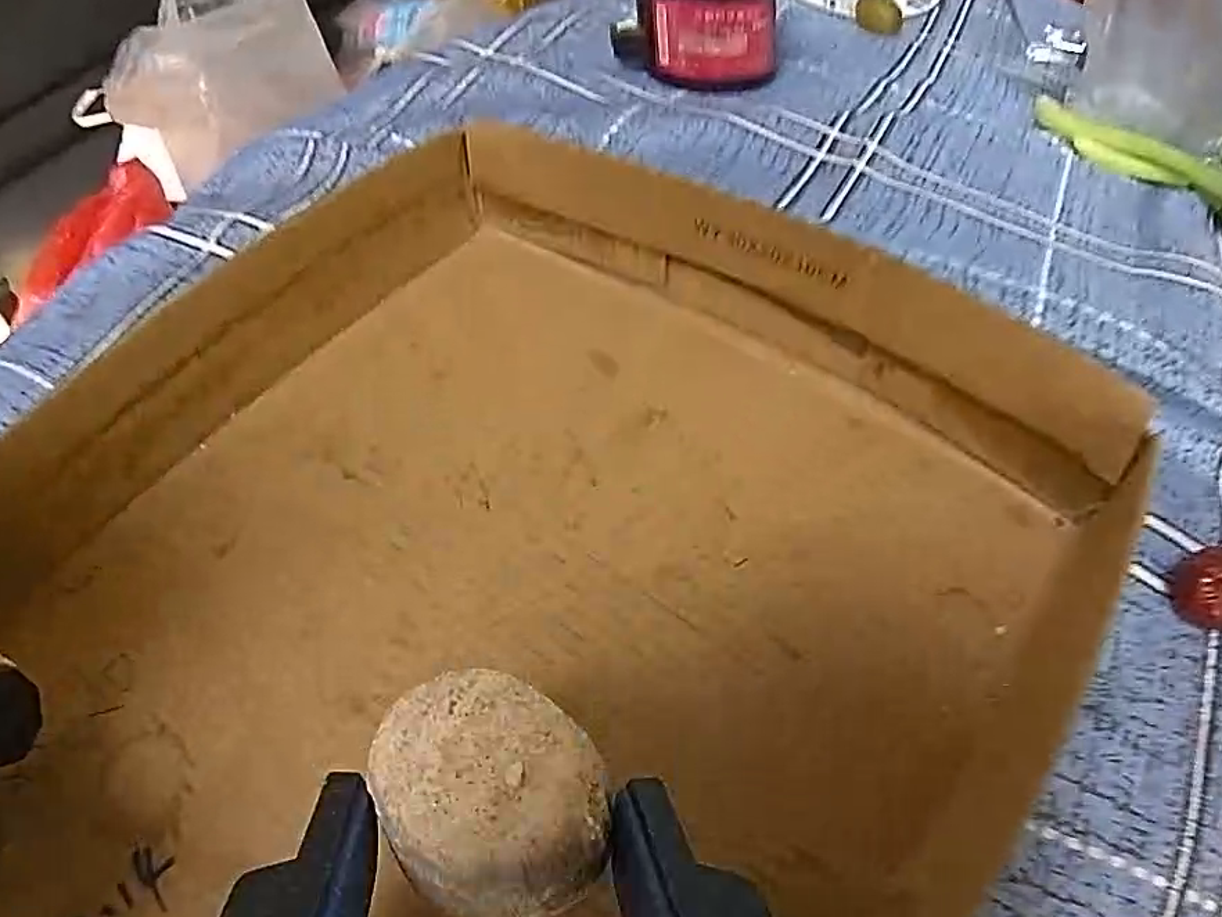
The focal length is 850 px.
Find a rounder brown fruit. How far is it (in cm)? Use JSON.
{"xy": [493, 793], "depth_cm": 10.4}
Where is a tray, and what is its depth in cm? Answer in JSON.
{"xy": [777, 273], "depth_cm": 18.7}
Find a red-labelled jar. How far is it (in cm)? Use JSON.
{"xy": [708, 24], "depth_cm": 27.3}
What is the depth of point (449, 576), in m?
0.180
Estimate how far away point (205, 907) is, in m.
0.145
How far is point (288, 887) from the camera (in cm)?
8.8
